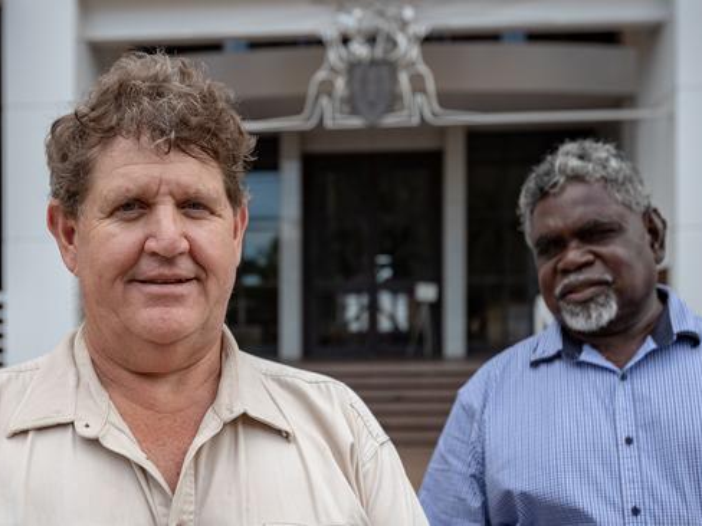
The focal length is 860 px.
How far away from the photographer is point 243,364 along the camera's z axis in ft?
5.38

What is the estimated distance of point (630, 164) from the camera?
236cm

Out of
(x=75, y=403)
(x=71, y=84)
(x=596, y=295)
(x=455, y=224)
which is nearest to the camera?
(x=75, y=403)

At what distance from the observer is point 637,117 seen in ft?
32.9

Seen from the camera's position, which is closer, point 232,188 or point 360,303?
point 232,188

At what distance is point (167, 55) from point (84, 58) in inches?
345

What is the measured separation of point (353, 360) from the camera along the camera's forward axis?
13.7m

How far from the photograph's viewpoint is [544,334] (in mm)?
2423

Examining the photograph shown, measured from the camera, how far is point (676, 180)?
9413 millimetres

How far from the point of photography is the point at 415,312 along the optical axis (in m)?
14.2

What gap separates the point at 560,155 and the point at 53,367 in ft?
4.74

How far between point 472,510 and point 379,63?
801cm

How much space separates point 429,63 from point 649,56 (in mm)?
2677

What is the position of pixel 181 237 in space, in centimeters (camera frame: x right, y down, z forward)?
(-28, -4, 142)

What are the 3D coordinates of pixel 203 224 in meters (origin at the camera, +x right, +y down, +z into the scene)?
(-0.25, -0.07, 1.46)

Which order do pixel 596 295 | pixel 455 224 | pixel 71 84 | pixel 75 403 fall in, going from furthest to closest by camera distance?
pixel 455 224 > pixel 71 84 > pixel 596 295 > pixel 75 403

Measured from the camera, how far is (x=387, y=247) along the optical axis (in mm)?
14257

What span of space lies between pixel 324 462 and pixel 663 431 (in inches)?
39.4

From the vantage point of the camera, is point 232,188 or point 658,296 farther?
point 658,296

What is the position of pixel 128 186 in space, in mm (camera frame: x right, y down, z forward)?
(-369, -128, 1414)

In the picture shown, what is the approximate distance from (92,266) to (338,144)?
499 inches

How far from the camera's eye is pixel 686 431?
212 centimetres

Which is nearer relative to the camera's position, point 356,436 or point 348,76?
point 356,436
